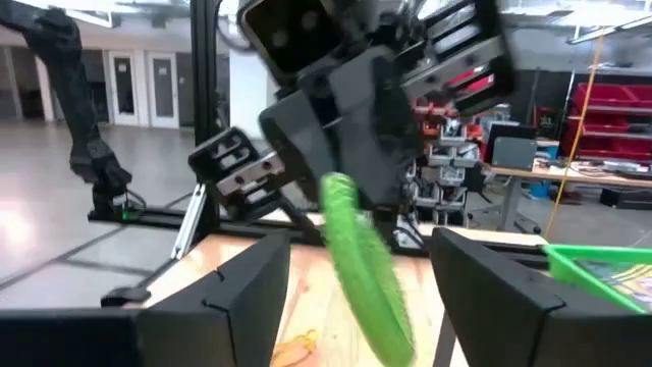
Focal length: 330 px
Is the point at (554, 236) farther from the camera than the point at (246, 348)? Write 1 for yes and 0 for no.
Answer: 1
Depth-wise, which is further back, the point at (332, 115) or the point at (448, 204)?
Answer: point at (448, 204)
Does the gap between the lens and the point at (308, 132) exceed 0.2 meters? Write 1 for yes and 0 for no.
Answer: 0
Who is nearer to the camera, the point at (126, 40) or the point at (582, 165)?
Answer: point at (582, 165)
